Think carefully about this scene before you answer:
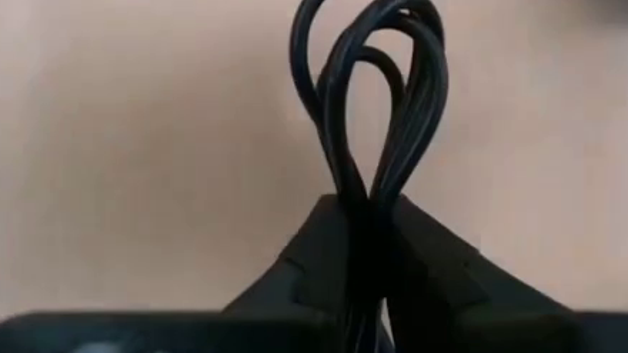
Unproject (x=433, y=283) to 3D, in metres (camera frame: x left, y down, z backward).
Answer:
(-0.017, 0.015, -0.068)

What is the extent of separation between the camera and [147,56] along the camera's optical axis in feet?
0.365

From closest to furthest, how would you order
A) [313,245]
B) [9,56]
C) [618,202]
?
[313,245] < [9,56] < [618,202]

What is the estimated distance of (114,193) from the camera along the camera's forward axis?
0.113 meters

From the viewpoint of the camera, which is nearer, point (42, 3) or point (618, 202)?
point (42, 3)

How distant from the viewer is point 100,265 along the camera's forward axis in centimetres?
11.4

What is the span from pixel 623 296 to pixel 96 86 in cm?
18.2

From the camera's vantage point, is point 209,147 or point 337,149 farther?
point 209,147

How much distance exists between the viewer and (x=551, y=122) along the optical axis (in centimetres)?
14.8

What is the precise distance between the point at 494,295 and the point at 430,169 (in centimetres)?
7.5

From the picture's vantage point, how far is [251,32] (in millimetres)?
117

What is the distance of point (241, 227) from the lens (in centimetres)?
12.3

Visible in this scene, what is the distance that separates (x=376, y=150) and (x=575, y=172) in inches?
2.88

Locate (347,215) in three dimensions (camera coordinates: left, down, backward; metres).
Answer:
(-0.007, 0.008, -0.097)

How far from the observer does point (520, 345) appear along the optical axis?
0.147ft

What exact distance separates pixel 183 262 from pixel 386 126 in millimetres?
65

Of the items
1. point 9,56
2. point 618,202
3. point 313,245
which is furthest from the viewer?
point 618,202

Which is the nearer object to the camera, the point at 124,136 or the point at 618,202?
the point at 124,136

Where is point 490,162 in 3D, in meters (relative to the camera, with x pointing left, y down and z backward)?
(-0.054, -0.005, -0.142)

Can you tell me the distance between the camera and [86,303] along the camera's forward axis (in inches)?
4.50

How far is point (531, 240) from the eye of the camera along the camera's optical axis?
0.151m

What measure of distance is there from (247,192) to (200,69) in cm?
3.4

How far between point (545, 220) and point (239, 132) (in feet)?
0.339
